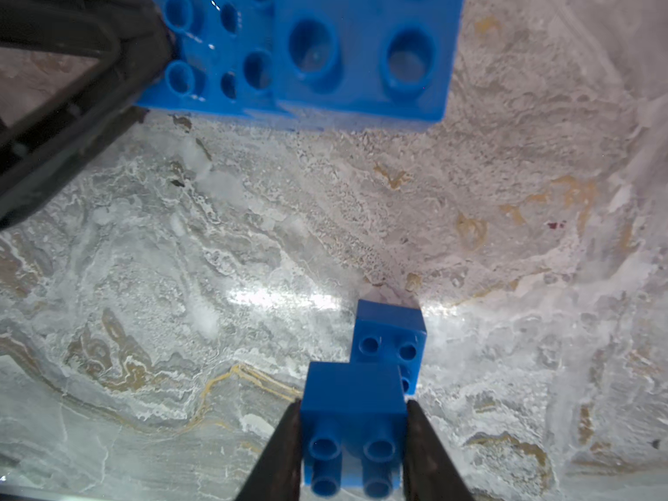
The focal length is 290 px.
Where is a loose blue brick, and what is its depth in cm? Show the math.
Location: (387, 343)
Opposite edges: (352, 341), (423, 353)
Apparent size = √((423 − 352)² + (353 − 341)²) = 72 px
Actual size ≈ 3.1 cm
Depth = focal length × actual size ÷ apparent size = 290 × 3.1 ÷ 72 = 12.5 cm
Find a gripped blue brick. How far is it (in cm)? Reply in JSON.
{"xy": [354, 420], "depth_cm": 8.6}
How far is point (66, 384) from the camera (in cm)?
18.0
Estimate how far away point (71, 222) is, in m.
0.151
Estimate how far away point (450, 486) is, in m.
0.064
